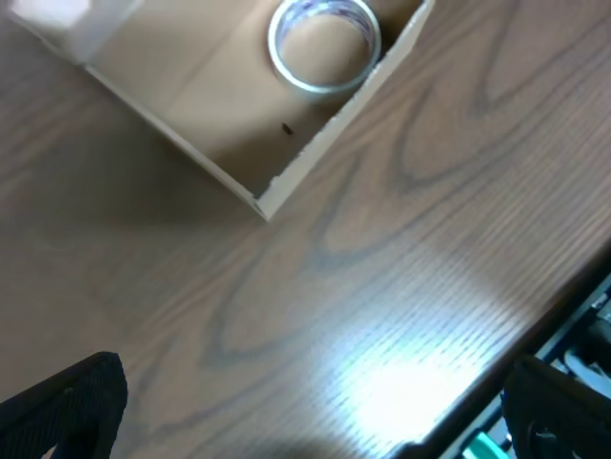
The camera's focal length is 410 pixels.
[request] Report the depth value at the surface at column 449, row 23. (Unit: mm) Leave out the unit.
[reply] 357
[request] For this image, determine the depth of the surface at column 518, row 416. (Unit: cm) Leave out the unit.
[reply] 8.8
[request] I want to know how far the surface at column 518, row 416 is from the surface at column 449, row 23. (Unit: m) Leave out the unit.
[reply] 0.356
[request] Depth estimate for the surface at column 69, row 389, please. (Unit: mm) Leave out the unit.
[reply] 75
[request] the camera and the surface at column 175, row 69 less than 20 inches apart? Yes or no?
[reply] Yes.
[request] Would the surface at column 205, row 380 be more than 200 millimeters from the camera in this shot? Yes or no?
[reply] Yes.
